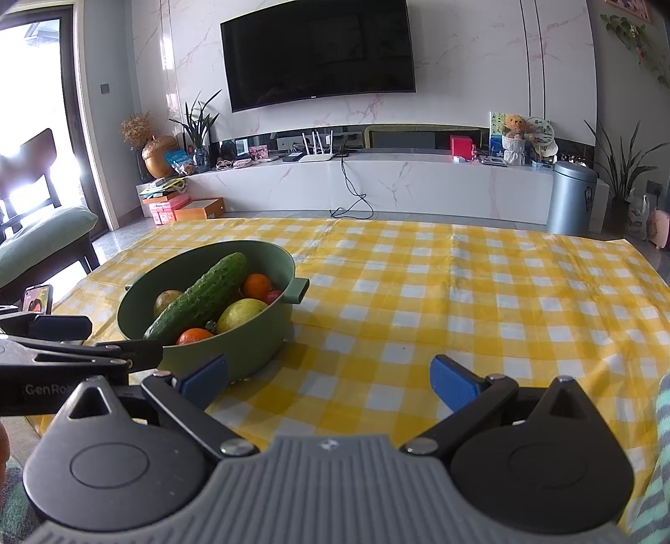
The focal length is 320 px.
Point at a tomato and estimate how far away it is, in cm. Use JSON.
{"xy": [256, 286], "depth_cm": 34.2}
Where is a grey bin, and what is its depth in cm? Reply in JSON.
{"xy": [573, 191], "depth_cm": 110.8}
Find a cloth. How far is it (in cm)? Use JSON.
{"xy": [529, 306], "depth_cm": 33.0}
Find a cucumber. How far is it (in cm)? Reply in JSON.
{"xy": [203, 301], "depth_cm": 29.0}
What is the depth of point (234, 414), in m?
0.252
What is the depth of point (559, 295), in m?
0.338
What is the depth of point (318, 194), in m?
1.806
